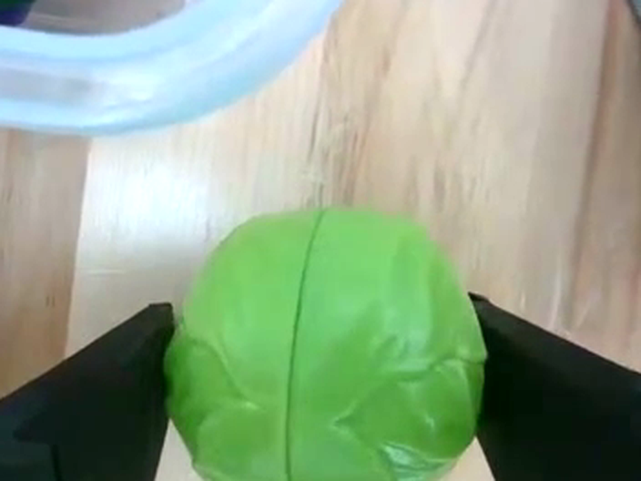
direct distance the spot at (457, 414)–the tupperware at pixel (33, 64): 2.8 in
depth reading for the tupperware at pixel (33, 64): 1.6 in
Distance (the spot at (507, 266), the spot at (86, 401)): 3.3 in
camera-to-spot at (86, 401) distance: 2.6 in
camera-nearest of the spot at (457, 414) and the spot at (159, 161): The spot at (457, 414)
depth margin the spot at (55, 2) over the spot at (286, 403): 1.0 in
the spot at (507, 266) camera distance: 4.7 in
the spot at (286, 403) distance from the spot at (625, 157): 3.3 in
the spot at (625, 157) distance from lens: 4.7 in
